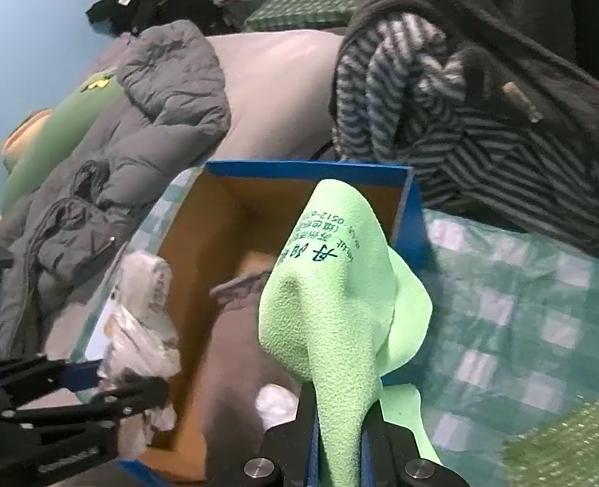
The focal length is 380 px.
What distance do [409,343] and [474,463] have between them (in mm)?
221

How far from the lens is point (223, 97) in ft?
3.632

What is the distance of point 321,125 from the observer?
1119mm

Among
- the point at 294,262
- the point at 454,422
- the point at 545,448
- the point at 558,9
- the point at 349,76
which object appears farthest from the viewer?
the point at 349,76

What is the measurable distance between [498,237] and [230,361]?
281 millimetres

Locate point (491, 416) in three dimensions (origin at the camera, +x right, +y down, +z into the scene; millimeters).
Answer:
(161, 142, 266)

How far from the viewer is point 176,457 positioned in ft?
1.129

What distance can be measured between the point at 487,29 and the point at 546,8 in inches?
3.54

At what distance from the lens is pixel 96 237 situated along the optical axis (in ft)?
3.116

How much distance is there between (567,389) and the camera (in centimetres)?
24.8

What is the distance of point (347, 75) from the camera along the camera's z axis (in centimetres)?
48.8

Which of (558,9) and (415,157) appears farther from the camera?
(415,157)

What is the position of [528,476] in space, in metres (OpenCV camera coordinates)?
(0.180, 0.179, 0.218)

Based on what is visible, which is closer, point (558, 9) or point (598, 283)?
point (598, 283)

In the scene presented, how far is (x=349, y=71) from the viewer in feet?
1.589

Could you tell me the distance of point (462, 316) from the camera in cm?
32.0

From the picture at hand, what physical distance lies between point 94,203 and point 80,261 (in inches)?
7.87
